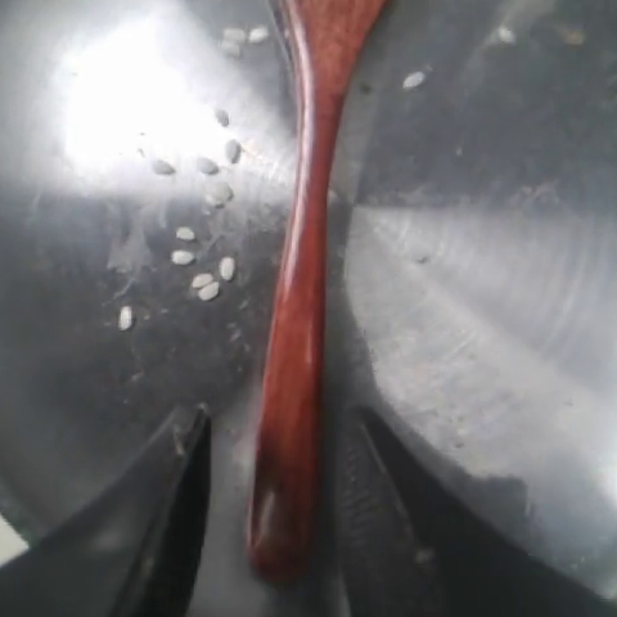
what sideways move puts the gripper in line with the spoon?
1.2 cm to the right.
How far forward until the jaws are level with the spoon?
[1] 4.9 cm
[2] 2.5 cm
[1]
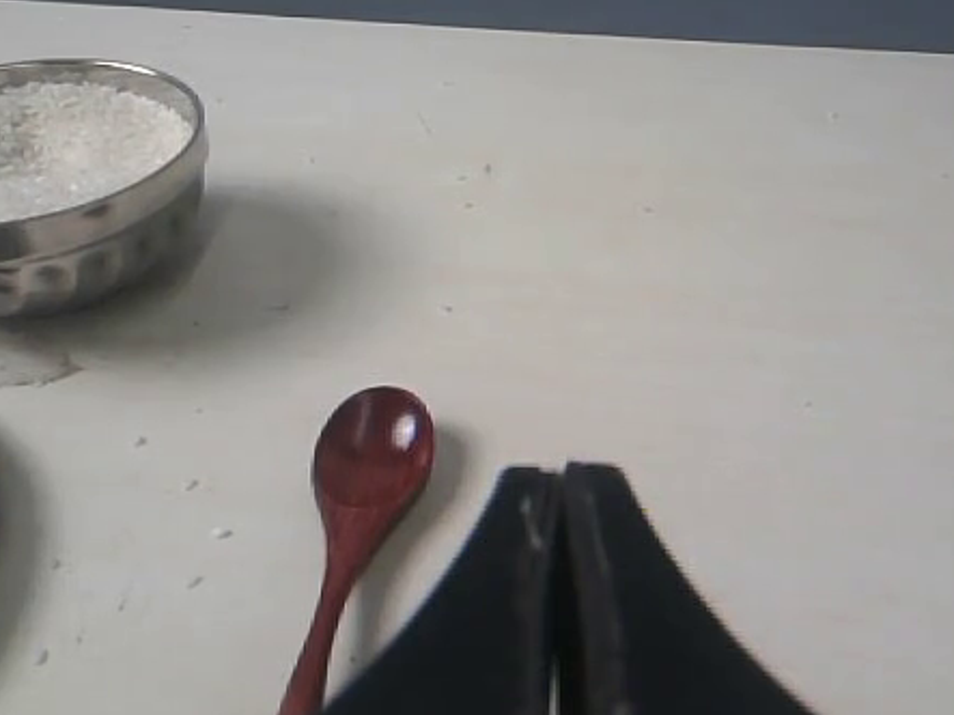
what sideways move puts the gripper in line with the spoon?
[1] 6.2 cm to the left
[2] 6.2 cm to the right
[1]
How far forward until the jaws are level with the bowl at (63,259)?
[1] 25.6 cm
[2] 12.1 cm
[1]
